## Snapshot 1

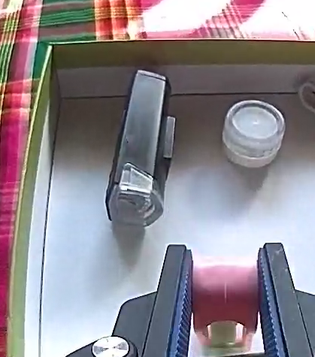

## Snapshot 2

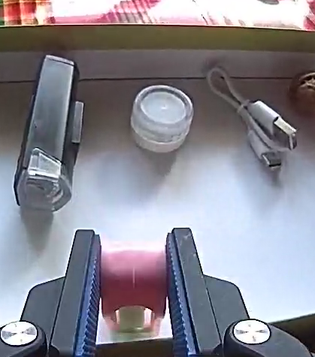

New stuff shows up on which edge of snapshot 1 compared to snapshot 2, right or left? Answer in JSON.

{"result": "left"}

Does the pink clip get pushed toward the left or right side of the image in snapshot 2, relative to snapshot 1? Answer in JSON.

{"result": "left"}

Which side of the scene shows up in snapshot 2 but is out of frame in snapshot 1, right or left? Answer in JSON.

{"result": "right"}

